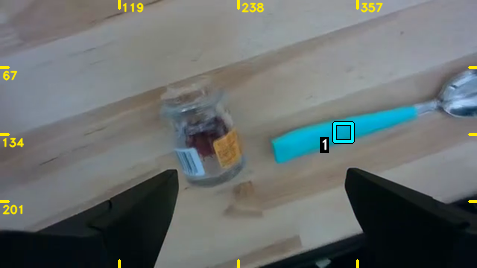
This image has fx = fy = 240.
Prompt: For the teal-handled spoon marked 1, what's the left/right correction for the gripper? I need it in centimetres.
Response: right: 6.3

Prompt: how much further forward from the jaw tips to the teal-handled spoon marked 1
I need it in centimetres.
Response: 6.7

